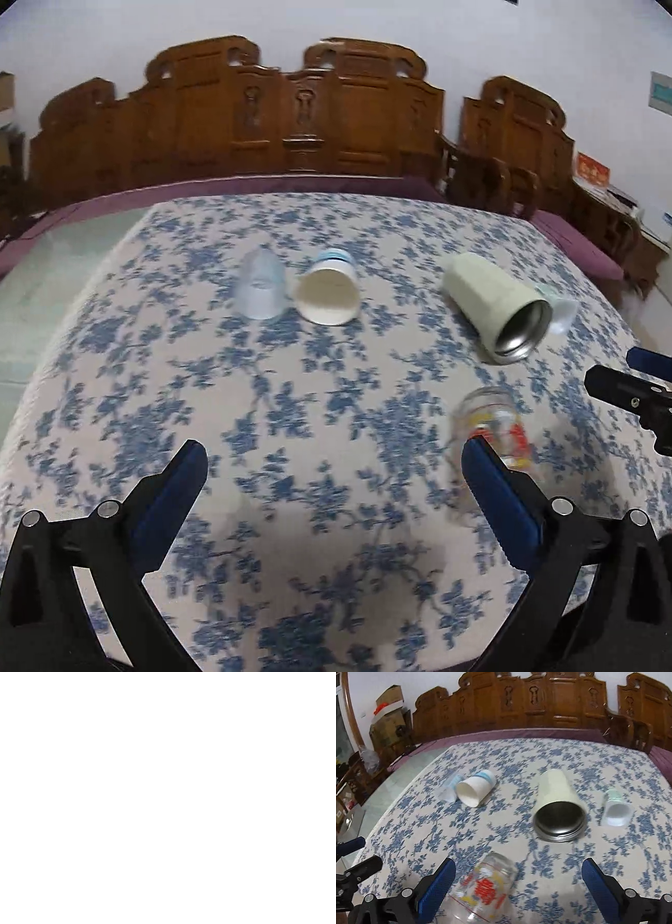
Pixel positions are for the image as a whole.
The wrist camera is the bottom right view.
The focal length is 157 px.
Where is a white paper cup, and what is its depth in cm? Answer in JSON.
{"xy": [475, 791], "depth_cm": 32.8}
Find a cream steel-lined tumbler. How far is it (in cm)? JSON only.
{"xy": [557, 808], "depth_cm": 27.6}
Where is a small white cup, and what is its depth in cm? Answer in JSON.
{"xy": [616, 809], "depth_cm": 25.3}
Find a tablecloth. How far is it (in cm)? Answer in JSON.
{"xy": [646, 874], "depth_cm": 19.3}
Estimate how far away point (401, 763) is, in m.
1.11
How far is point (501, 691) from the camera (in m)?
1.02
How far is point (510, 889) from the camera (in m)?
0.22
